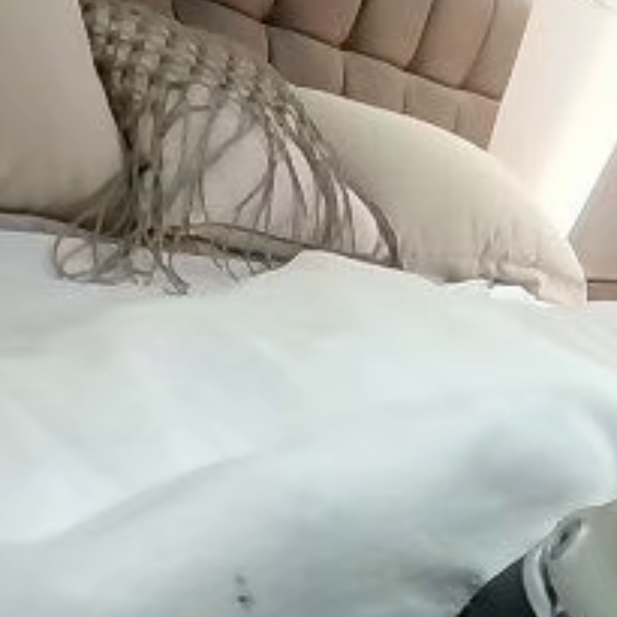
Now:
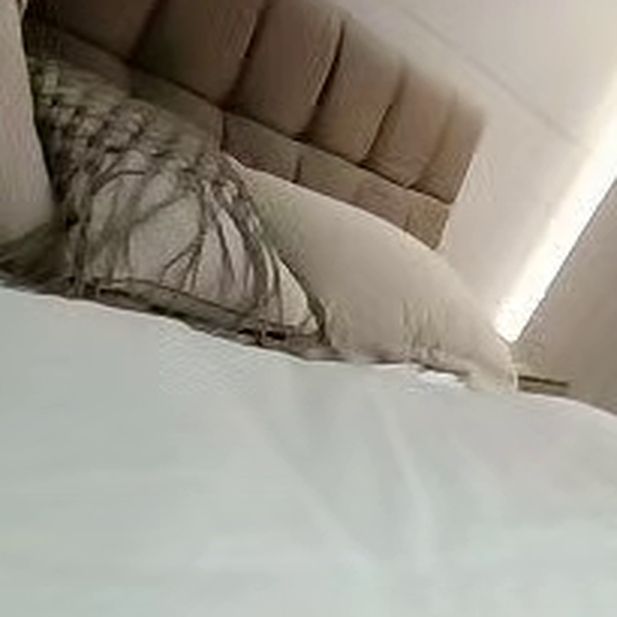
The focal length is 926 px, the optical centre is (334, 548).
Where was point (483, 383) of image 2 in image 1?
[553, 292]
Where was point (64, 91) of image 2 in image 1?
[118, 27]
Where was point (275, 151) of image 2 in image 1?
[321, 64]
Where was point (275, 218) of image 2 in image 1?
[335, 139]
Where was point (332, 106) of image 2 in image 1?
[376, 8]
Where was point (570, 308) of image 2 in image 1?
out of view
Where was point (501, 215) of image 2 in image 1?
[545, 104]
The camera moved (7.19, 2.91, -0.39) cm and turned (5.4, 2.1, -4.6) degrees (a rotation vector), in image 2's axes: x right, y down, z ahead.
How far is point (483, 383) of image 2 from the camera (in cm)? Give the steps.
Match in image 1: (553, 292)
Lens distortion: small
Corrected for the turn = (553, 292) rotated by (-5.4, -2.1, 4.6) degrees = (529, 402)
Disparity in x = 529 - 483 = 46 px
Pixels from centre = 529 - 334 = 195 px
Depth = (focal length · move right - pixels from centre · move ahead) / disparity = (926 · 7.19 - 195 · (-0.39)) / 46 = (6657.94 - (-76.05)) / 46 = 6733.99 / 46 = 146.4 cm
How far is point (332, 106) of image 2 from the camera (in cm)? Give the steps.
Match in image 1: (376, 8)
Lens distortion: small
Corrected for the turn = (376, 8) rotated by (-5.4, -2.1, 4.6) degrees = (378, 123)
Disparity in x = 378 - 332 = 46 px
Pixels from centre = 378 - 334 = 44 px
Depth = (focal length · move right - pixels from centre · move ahead) / disparity = (926 · 7.19 - 44 · (-0.39)) / 46 = (6657.94 - (-17.16)) / 46 = 6675.1 / 46 = 145.1 cm
